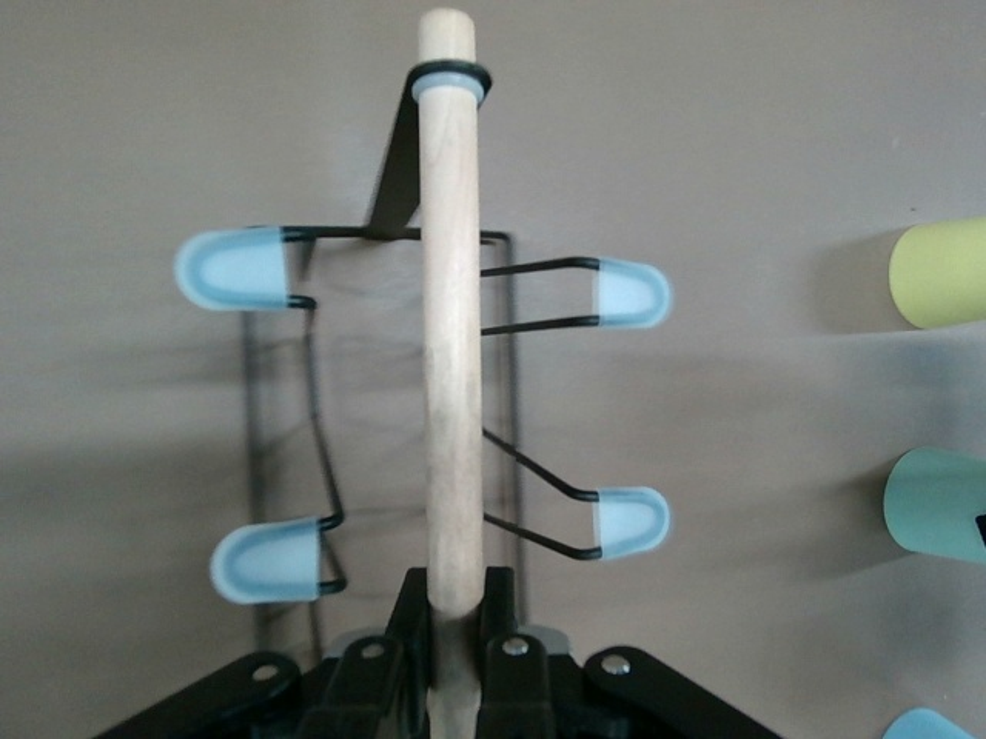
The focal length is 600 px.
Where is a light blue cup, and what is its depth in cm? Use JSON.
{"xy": [935, 485], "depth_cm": 39.8}
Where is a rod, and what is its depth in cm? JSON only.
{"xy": [447, 34], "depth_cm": 12.8}
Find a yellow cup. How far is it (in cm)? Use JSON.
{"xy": [940, 257], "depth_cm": 39.1}
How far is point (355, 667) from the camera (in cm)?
11.2
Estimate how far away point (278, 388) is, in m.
0.30
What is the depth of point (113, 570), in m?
0.27
